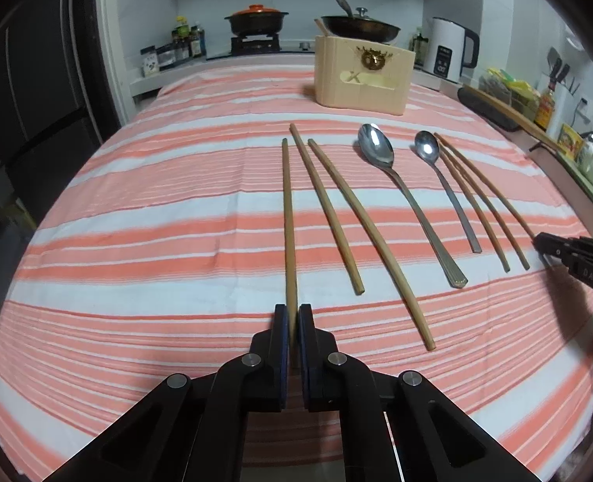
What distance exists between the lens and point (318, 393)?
6.3cm

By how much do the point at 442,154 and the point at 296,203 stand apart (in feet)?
0.744

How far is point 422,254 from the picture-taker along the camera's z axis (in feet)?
0.513

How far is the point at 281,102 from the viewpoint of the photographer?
358mm

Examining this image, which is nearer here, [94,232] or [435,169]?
[94,232]

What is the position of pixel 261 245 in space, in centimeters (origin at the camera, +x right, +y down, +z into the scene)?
(-2.3, 0.3, 15.9)

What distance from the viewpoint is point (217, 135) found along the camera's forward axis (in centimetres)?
27.4

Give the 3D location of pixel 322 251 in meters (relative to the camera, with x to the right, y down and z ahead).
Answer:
(0.017, 0.007, 0.157)

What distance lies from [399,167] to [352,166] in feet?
0.179

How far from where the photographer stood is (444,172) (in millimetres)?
235

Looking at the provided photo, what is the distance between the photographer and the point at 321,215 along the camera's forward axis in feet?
0.586

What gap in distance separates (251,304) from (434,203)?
180 millimetres

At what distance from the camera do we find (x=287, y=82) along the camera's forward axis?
1.532ft

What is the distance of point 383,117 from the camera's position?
0.337 m

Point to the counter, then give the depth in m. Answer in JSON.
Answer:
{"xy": [136, 226], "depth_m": 0.170}

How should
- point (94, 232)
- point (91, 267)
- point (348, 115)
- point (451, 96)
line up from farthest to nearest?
point (451, 96) > point (348, 115) > point (94, 232) > point (91, 267)

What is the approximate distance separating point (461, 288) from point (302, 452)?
0.461 ft

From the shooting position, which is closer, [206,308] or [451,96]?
[206,308]
